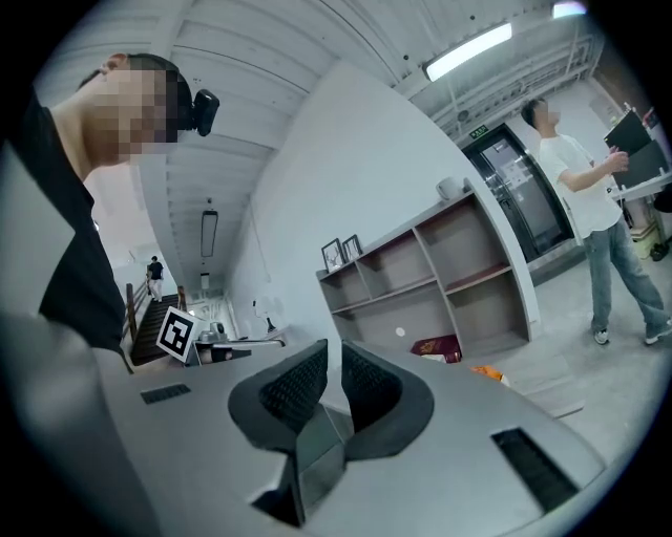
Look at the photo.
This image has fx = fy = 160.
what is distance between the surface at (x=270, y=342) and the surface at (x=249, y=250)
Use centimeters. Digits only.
236

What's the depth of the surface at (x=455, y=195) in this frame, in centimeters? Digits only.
46

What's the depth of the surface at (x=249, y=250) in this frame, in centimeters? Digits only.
220

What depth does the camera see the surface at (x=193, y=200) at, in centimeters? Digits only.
161

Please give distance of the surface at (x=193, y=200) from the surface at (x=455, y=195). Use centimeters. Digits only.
268

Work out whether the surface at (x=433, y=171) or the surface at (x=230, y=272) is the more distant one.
surface at (x=230, y=272)

